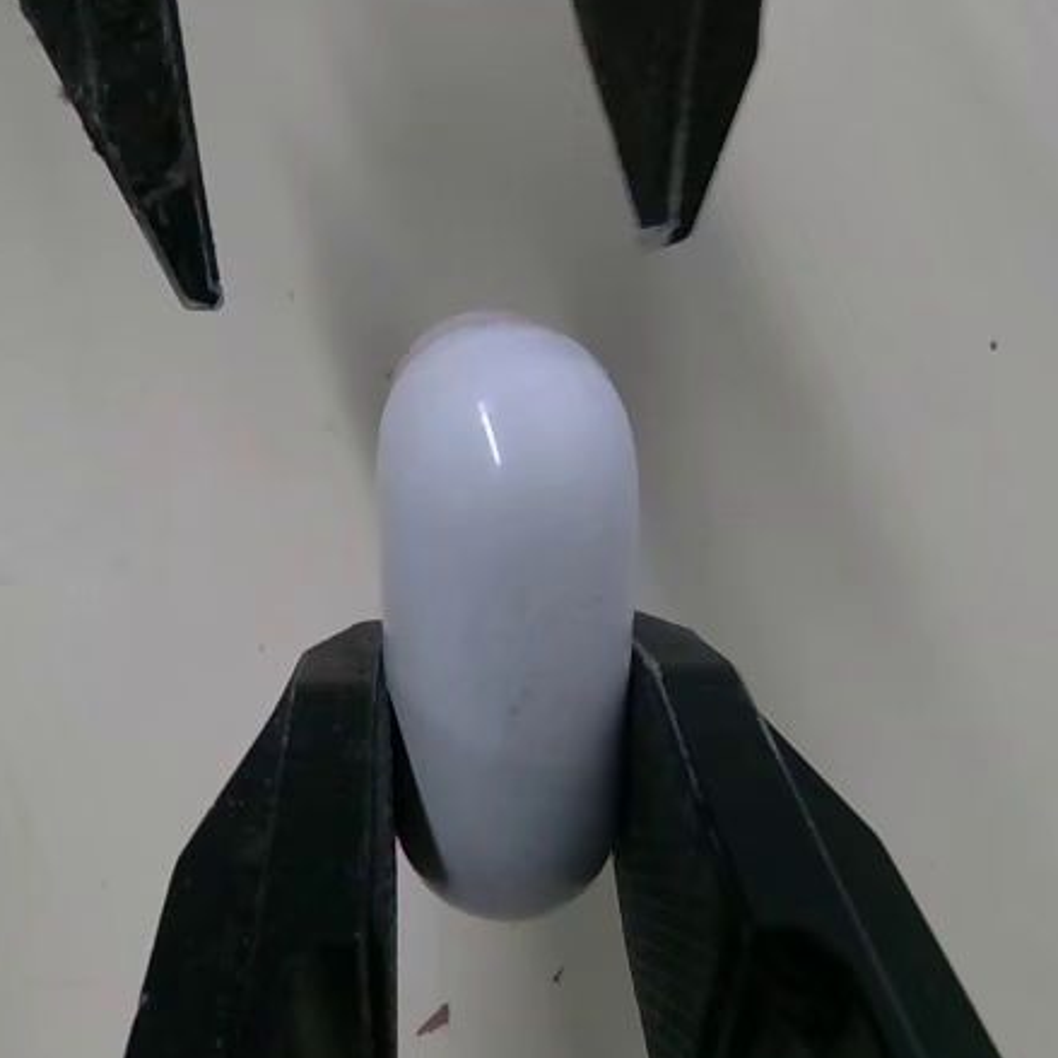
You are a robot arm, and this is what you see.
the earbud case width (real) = 2.0cm
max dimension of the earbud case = 5.0cm
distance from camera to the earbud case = 6.9cm
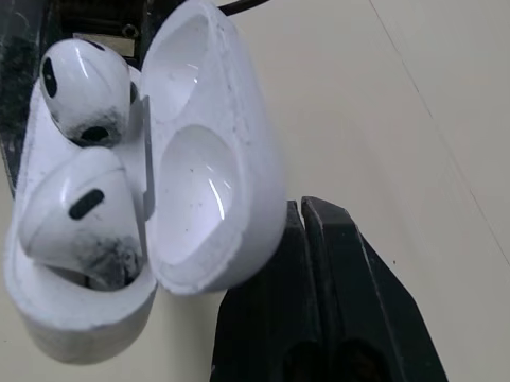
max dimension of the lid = 4.4cm
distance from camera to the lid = 6.0cm
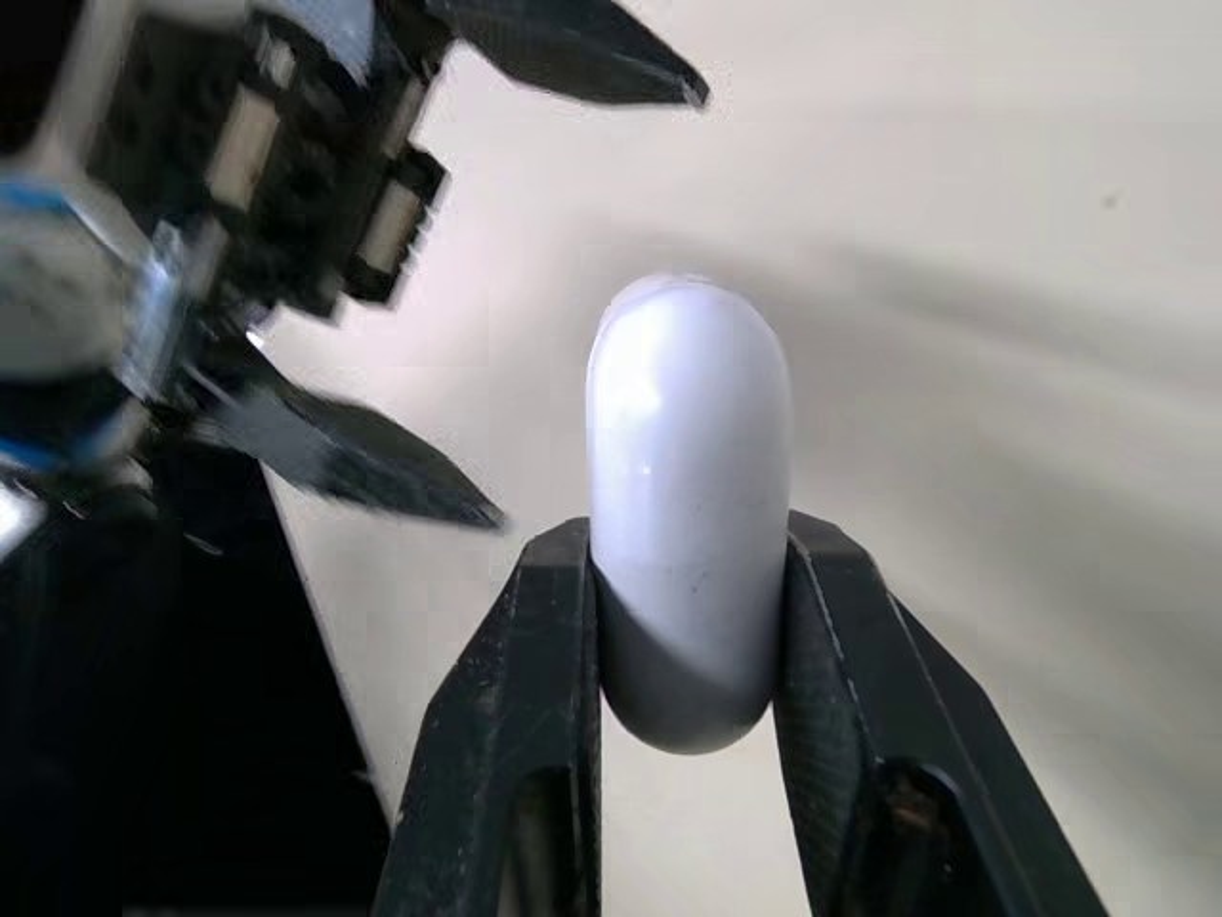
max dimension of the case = 4.9cm
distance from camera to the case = 7.1cm
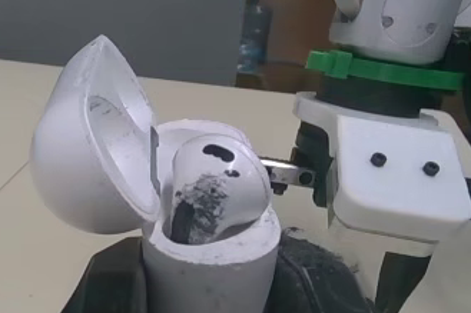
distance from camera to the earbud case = 7.8cm
